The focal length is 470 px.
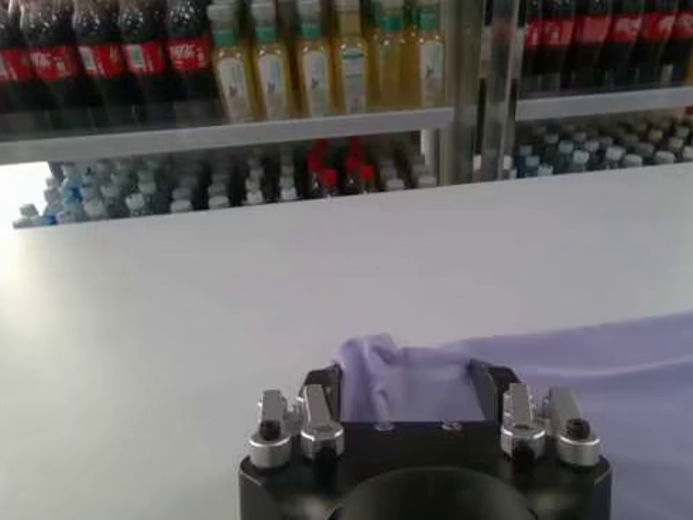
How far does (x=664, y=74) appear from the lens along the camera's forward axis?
93.7 cm

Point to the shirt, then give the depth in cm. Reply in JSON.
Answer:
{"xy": [662, 382], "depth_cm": 21.6}

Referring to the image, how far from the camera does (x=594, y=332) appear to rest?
0.25 m

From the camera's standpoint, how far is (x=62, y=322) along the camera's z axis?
0.945 ft

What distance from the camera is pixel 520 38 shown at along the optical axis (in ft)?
2.47

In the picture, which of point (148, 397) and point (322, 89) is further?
point (322, 89)

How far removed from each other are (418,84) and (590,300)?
0.71 metres

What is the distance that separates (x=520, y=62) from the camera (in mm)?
767

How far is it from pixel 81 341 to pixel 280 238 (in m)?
0.14

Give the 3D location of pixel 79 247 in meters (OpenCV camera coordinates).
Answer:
(-0.199, -0.009, 0.363)

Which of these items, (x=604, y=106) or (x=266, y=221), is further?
(x=604, y=106)

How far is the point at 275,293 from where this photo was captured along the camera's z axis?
0.983 feet

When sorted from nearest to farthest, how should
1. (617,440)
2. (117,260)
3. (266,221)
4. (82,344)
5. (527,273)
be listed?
(617,440) < (82,344) < (527,273) < (117,260) < (266,221)

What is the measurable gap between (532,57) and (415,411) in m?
0.86

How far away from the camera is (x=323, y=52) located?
0.84m

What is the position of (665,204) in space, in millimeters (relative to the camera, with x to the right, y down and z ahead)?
(264, -46, 365)

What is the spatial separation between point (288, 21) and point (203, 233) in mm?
622

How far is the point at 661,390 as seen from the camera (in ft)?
0.70
